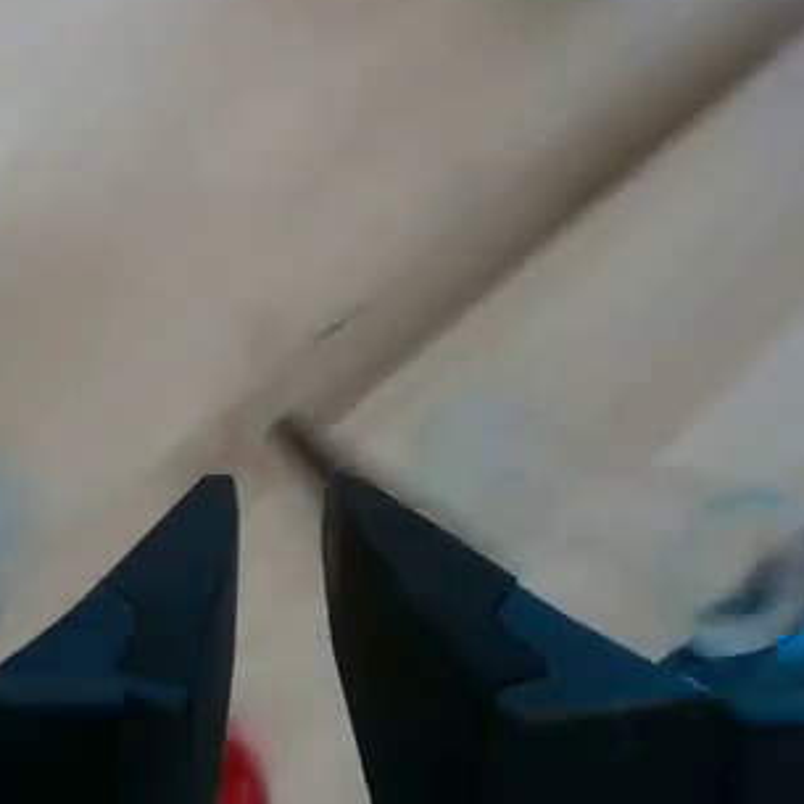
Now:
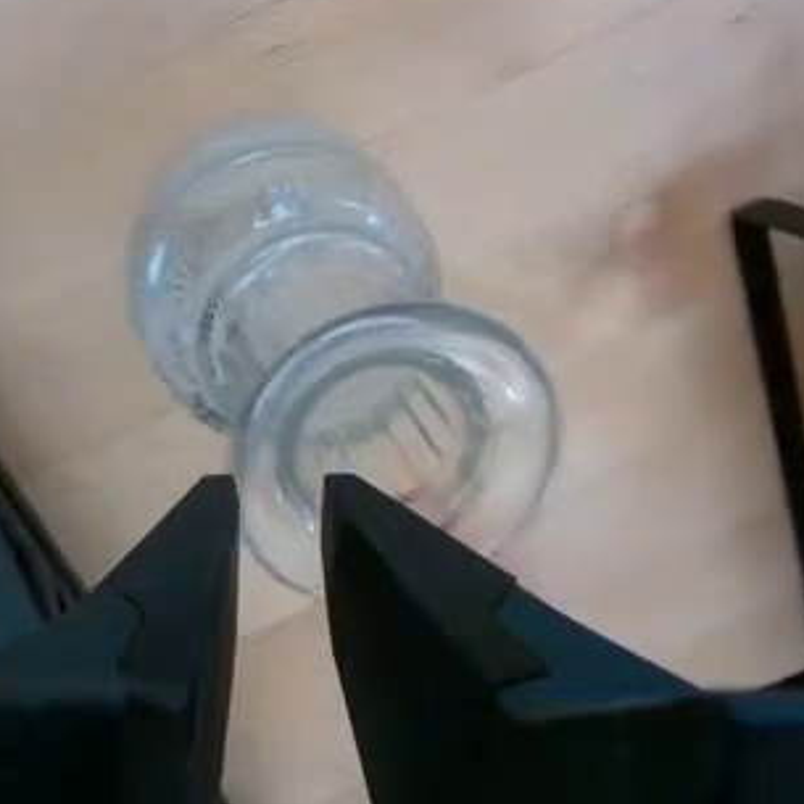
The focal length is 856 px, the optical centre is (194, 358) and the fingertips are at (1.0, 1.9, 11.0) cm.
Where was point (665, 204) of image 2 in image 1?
[230, 425]
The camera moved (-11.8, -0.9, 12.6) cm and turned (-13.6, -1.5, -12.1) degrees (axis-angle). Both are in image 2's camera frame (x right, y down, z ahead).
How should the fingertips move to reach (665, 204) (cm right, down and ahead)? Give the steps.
Match in image 1: (230, 425)
Lens distortion: small
Without the rotation = (230, 425) rotated by (13.6, 1.5, 12.1) degrees = (259, 231)
Parallax in x = 259 − 665 = -406 px
Pixels from centre = 259 − 194 = 65 px
Depth = (focal length × move right − pixels from centre × move ahead) / parallax = (856 × (-11.8) − 65 × 12.6) / (-406) = (-10100.8 − 819) / (-406) = -10919.8 / (-406) = 26.9 cm
Right of the camera ≈ 15.0 cm
Down from the camera ≈ -4.9 cm
Offset = (right, down, depth) − fingertips = (15.0, -4.9, 26.9) − (1.0, 1.9, 11.0) = (14.0, -6.8, 15.9) cm
If I closed now, would that point be between the fingertips? no
